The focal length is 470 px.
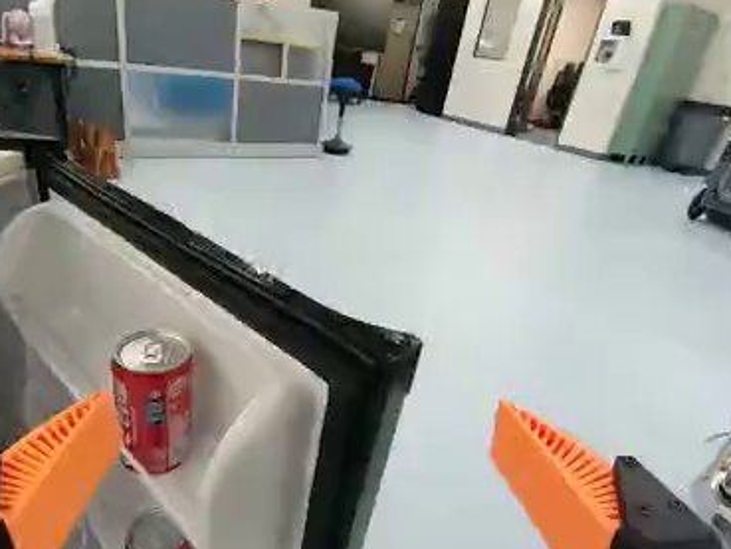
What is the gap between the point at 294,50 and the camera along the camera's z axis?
4.015m

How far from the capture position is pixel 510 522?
3.814 feet

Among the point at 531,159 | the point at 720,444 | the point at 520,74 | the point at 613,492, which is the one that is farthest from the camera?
the point at 520,74

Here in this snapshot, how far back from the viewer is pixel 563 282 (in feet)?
8.942

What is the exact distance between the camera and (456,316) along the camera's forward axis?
2.129m

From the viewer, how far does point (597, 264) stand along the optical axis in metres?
3.092

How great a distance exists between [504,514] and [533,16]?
806.8cm

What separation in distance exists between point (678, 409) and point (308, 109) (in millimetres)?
3590

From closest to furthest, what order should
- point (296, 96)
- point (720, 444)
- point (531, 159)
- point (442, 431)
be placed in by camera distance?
point (442, 431), point (720, 444), point (296, 96), point (531, 159)

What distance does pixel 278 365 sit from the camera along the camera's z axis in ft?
0.828

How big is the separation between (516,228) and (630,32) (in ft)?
15.816

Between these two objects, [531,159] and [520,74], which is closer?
[531,159]

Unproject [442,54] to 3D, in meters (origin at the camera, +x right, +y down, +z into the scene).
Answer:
(1.337, -3.869, 8.804)

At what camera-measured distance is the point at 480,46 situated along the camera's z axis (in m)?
8.317

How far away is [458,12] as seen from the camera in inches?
336.73

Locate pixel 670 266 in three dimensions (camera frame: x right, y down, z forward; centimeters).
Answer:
(196.7, -3.9, 329.8)

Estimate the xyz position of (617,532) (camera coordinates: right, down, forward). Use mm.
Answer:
(61, 63, 118)

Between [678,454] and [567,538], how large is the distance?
68.99 inches

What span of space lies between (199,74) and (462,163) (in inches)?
116.24

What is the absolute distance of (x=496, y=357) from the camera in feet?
6.126

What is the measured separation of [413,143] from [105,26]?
12.493 feet

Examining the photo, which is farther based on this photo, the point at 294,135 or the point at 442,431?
the point at 294,135

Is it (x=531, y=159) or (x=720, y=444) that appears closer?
(x=720, y=444)
